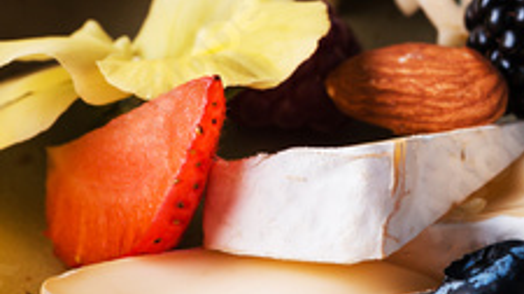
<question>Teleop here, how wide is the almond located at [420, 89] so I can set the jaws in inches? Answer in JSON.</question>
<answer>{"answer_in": 0.4}</answer>
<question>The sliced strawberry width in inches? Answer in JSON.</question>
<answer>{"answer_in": 0.7}</answer>
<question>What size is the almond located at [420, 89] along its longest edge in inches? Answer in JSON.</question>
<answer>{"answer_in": 0.9}</answer>
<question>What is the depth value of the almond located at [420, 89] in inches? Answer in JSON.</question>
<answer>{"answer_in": 11.6}</answer>
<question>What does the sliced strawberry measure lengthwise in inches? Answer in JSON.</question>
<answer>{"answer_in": 1.1}</answer>
